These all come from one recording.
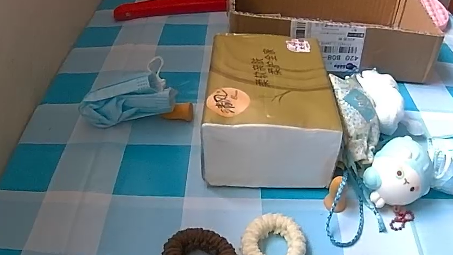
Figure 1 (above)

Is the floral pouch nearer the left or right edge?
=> right
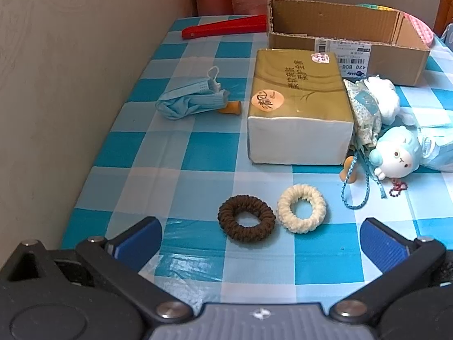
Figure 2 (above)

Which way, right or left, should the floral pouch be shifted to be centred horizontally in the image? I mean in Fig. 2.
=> left
